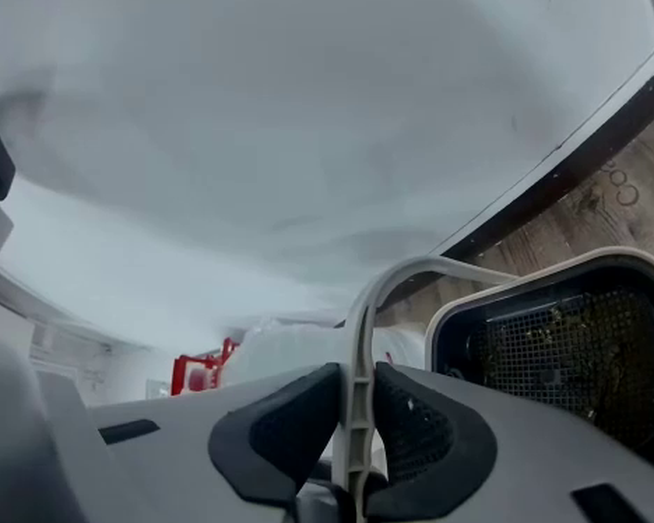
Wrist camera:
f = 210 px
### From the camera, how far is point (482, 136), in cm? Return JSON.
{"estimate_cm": 17.0}

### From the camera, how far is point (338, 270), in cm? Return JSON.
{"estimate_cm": 44.5}

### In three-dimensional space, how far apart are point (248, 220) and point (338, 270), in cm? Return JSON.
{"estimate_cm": 21.5}

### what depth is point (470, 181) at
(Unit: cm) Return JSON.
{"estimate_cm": 22.5}

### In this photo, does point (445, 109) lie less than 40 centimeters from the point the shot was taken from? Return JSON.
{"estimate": true}

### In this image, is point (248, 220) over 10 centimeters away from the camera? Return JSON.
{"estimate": true}

